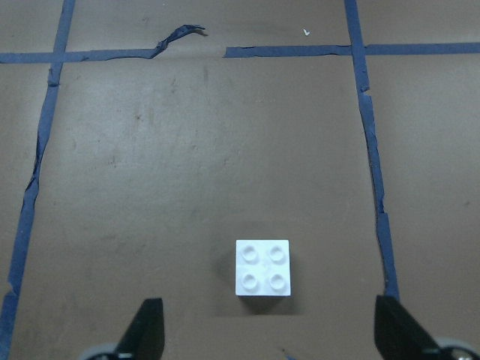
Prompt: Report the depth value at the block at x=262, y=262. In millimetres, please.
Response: Around 205 mm.

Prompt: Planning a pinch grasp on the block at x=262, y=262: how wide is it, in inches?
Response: 1.2 in

